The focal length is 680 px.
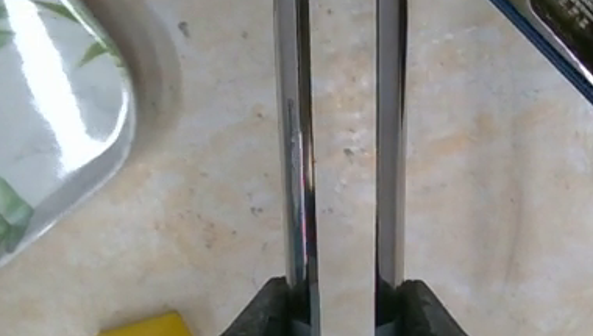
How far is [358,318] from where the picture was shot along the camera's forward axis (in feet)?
1.027

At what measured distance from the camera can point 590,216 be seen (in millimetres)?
268

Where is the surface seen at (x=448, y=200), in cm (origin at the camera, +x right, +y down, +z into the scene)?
(6.5, 1.4, 28.1)

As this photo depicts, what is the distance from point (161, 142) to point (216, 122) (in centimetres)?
2.8

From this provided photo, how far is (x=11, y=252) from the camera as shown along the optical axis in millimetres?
321

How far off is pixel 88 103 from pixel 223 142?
0.198ft

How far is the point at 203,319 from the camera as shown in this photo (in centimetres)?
33.5

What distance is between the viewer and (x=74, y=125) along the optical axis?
0.307 meters

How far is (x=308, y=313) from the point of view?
12.8 centimetres

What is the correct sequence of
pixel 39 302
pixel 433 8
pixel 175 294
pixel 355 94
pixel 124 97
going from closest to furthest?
pixel 433 8 < pixel 355 94 < pixel 124 97 < pixel 175 294 < pixel 39 302

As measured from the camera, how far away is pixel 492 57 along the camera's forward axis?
0.255m

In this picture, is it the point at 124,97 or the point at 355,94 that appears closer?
the point at 355,94

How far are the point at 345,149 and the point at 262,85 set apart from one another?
43 mm

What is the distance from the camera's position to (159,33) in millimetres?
286

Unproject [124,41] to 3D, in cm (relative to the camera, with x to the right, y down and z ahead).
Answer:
(-7.1, -5.2, 29.1)

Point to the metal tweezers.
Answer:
(297, 52)

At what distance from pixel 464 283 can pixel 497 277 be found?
0.58 inches

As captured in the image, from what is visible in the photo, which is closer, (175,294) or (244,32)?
(244,32)
